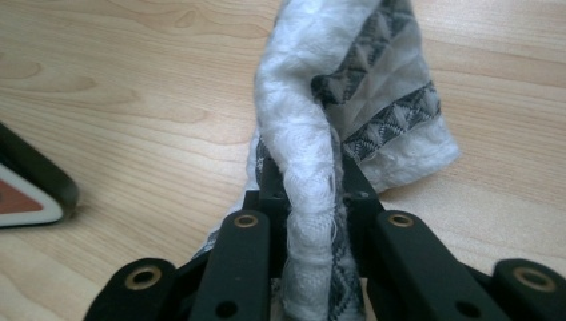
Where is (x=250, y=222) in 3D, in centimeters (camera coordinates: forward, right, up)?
(7.3, -0.8, -1.6)

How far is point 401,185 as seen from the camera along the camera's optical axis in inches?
3.95

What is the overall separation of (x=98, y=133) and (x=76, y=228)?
5.2cm

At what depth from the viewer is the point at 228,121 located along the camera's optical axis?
0.147m

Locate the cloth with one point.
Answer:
(347, 87)

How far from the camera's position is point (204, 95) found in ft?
0.510

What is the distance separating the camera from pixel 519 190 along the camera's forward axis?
11.0 centimetres

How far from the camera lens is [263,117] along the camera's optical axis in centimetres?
7.9

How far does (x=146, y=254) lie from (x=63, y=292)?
0.143ft

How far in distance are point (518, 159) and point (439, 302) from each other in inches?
3.81

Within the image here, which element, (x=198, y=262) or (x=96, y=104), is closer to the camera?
(x=198, y=262)

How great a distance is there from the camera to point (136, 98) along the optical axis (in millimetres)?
165

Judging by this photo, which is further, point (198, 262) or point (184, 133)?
point (184, 133)

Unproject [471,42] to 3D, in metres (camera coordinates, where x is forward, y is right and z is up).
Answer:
(0.134, 0.088, 0.055)

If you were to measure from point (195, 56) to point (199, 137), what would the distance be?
0.172 ft

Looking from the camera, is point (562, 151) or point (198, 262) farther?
point (562, 151)

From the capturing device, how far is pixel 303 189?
0.234 ft

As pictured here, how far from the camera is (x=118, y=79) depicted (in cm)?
17.3
